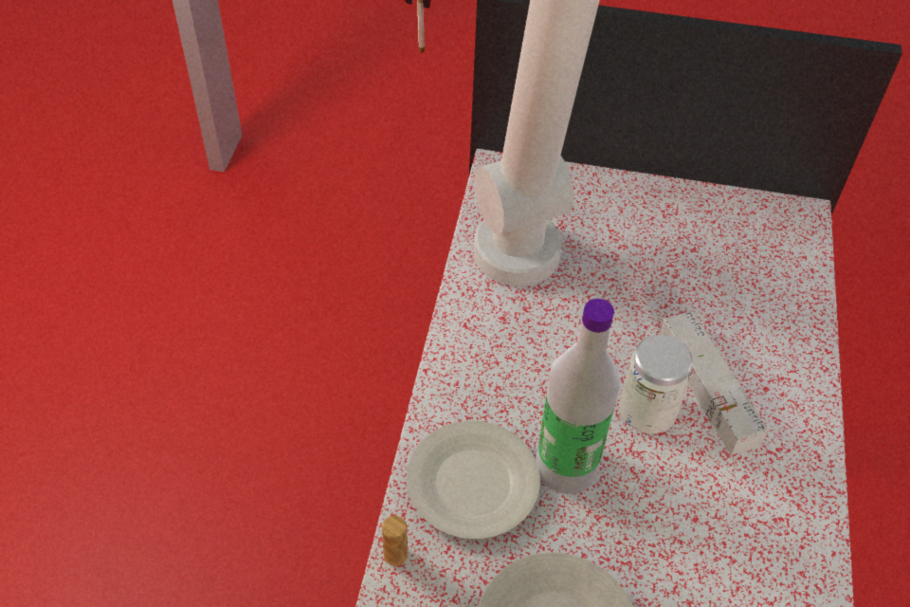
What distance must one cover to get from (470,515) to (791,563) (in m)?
0.37

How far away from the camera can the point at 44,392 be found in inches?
87.20

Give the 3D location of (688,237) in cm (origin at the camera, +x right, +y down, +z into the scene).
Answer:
(33.9, -9.6, 149.1)

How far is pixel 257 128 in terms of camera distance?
2766mm

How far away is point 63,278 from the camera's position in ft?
7.93

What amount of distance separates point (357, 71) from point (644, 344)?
191.9cm

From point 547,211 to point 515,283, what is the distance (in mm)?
124

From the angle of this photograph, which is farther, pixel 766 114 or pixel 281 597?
pixel 281 597

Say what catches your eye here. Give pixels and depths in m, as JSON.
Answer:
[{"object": "box", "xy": [717, 387], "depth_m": 1.279}, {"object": "cylinder", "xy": [394, 541], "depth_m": 1.110}]

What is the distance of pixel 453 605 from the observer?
1131 mm

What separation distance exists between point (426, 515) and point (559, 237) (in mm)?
459

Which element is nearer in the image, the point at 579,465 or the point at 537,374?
the point at 579,465

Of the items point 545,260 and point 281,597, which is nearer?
point 545,260

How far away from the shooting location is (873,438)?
7.177 feet

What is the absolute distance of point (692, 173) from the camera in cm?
155.6

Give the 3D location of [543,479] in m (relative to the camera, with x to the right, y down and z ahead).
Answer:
(0.106, 0.210, 1.225)

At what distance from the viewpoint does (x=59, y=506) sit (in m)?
2.04

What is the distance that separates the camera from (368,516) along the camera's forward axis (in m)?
2.04
